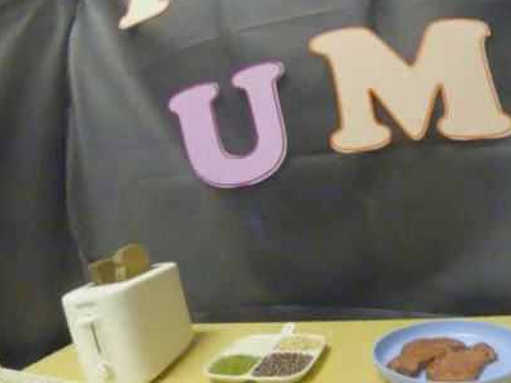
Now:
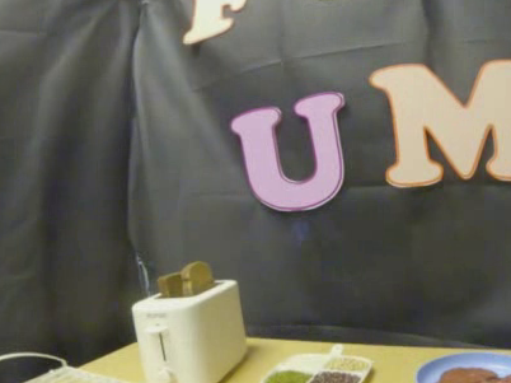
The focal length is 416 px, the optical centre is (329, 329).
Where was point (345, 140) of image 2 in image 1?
[286, 109]
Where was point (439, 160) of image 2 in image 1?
[386, 123]
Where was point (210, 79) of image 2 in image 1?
[146, 61]
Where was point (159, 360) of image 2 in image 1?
[94, 354]
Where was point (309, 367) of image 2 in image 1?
[257, 349]
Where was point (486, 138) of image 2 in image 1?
[435, 97]
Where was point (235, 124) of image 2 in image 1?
[173, 102]
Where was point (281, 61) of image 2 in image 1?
[218, 36]
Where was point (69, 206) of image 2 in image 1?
[7, 202]
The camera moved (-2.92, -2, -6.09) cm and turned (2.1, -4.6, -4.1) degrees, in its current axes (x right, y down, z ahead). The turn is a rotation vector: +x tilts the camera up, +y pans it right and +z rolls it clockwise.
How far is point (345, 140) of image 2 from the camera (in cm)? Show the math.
In image 1: (286, 109)
Lens distortion: too large to triangulate
Estimated depth ~ 83.8 cm
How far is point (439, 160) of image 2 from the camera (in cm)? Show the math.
In image 1: (386, 123)
Lens distortion: too large to triangulate
Estimated depth ~ 77.4 cm
